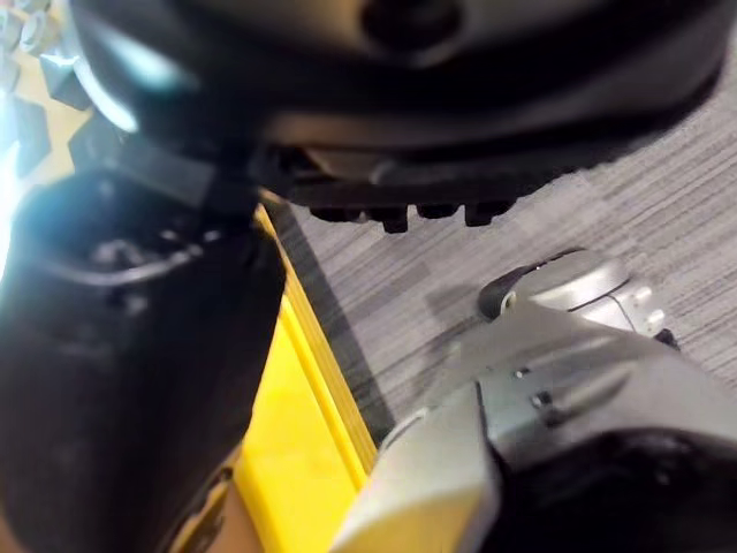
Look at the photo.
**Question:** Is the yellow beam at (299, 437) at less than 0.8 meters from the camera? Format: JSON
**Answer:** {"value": true}

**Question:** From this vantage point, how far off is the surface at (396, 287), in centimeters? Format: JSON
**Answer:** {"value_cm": 68.2}

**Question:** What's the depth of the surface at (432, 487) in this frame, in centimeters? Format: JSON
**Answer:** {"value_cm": 7.4}

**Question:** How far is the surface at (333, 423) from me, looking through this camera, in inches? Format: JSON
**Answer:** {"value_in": 18.5}

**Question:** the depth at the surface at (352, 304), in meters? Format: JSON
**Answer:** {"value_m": 0.712}

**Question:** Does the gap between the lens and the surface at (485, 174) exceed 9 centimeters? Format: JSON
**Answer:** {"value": false}

